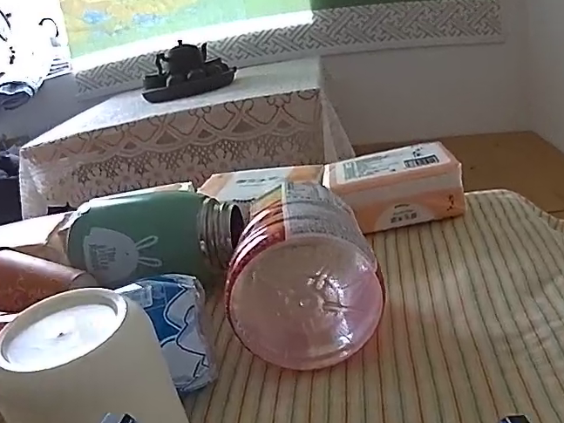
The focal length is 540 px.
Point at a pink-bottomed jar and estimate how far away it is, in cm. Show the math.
Pixel: (308, 292)
Edges: (228, 319), (368, 245)
Apparent size = sqrt((368 - 228)^2 + (319 - 245)^2) = 158 px
Real size: about 8.1 cm
Depth = focal length * real size / apparent size = 540 * 8.1 / 158 = 27.7 cm
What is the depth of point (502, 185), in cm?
135.6
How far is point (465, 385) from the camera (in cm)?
27.0
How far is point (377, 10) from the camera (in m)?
1.591
